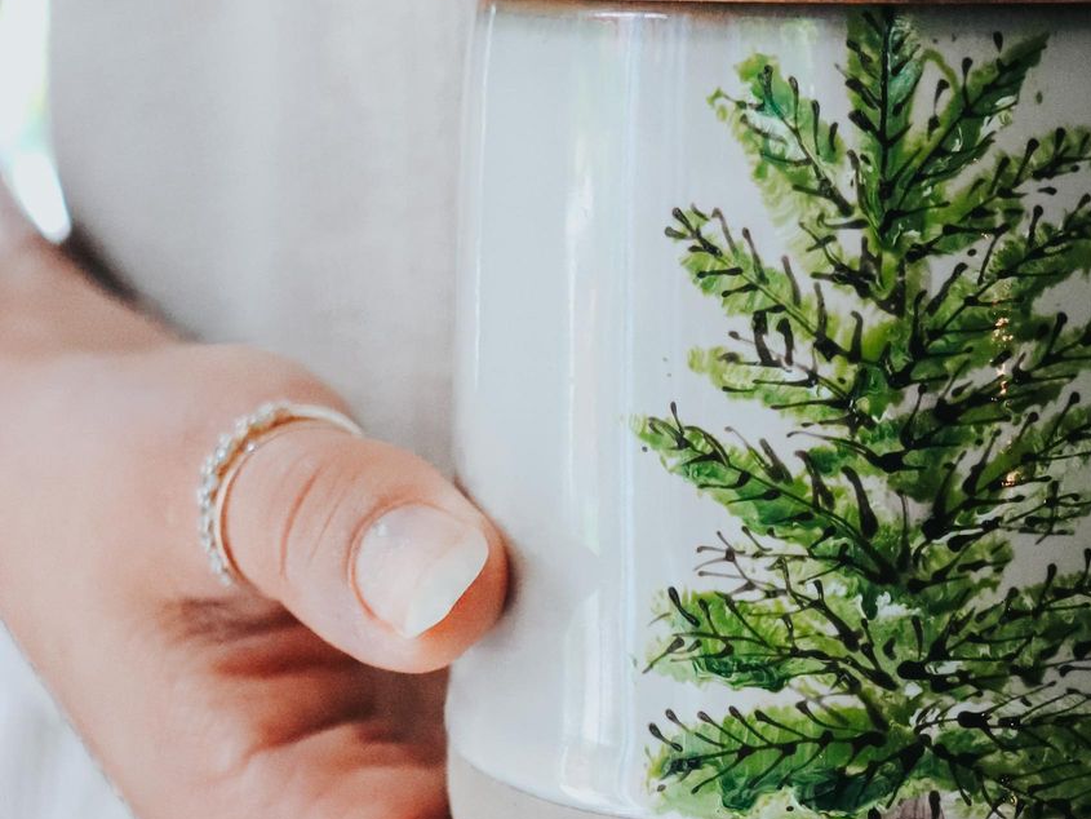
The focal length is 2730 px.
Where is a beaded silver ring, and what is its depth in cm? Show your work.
Position in the image: (234, 463)
Edges: (202, 549), (297, 402)
Size in pixels = sqrt((297 - 202)^2 + (549 - 402)^2) = 175 px
Actual size: about 1.9 cm
Depth = focal length * actual size / size in pixels = 2730 * 1.9 / 175 = 29.6 cm
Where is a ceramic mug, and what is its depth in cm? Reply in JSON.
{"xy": [947, 433], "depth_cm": 23.3}
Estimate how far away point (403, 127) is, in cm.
34.4
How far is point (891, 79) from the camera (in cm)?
23.0
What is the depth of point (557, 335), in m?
0.246
